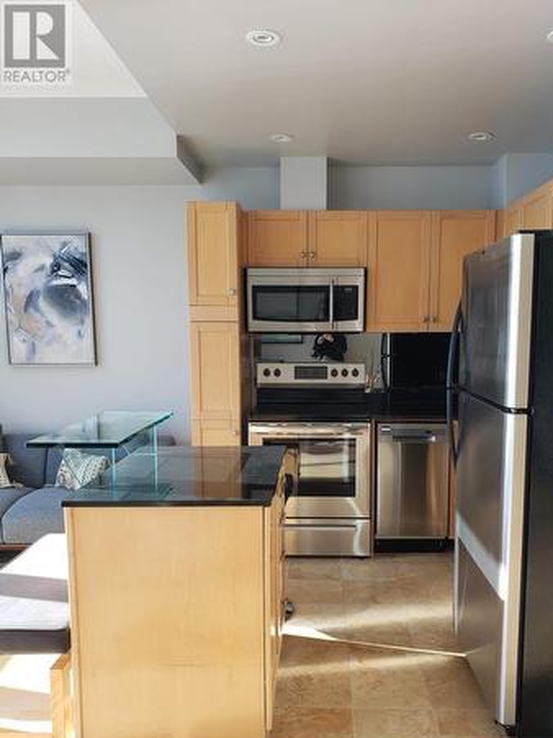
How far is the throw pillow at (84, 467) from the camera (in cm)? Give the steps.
Edges: (57, 468), (106, 468)
Physical span ≈ 32.5 cm
Span in the image = 106 − 57 = 49 px
Focal length ≈ 600 px
Depth = focal length × physical span / span in the image = 600 × 32.5 / 49 = 398.0 cm
